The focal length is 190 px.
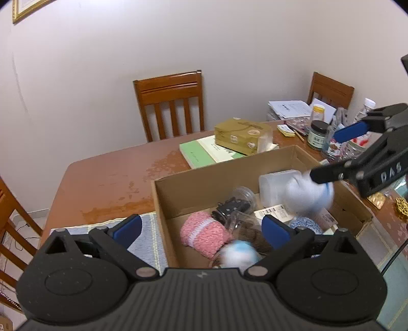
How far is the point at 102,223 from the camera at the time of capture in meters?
0.319

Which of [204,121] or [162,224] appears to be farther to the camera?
[204,121]

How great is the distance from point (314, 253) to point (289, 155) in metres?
0.273

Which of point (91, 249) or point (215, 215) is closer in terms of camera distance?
point (91, 249)

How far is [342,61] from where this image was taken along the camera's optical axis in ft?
2.442

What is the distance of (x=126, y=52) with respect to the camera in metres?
0.728

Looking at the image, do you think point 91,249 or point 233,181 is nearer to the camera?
point 91,249

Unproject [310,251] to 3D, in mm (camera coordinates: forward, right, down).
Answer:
(82, 57, 42)

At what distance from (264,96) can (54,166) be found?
140.0 cm

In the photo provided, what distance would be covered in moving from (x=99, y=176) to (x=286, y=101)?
3.858 feet

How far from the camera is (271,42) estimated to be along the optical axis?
858 mm

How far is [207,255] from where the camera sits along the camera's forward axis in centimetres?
24.7

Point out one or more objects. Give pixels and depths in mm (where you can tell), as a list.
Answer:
- clear jar (237, 204)
- gold carton (242, 135): 404 mm
- pink yarn ball (204, 237): 259 mm
- green book (204, 153): 452 mm
- cardboard box (204, 178): 290 mm
- blue yarn ball (305, 223)

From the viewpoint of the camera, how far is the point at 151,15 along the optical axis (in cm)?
64.6

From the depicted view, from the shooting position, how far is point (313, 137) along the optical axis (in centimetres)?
46.0

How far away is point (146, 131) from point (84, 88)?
42.1 cm

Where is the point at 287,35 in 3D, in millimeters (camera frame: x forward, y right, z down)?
(836, 513, -819)

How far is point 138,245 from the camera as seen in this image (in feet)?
0.918
